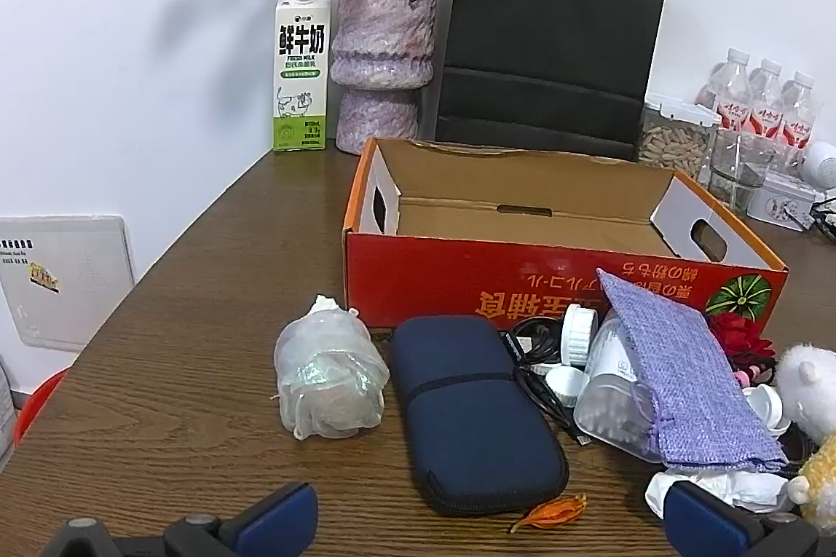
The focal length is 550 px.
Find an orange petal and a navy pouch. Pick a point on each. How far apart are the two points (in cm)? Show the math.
Orange petal: pixel (551, 513), depth: about 24.9 cm
Navy pouch: pixel (475, 411), depth: about 27.6 cm
Offset in the image plane: about 5.9 cm
Depth offset = 27.6 - 24.9 = 2.7 cm
Distance = sqrt(offset in the image plane^2 + depth offset^2) = sqrt(5.9^2 + 2.7^2) = 6.5 cm
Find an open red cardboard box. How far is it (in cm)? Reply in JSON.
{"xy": [555, 295], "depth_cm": 36.4}
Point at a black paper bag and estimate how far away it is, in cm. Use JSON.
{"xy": [547, 33], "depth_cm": 57.5}
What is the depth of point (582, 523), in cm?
26.1
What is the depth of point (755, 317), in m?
0.399
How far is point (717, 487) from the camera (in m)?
0.266
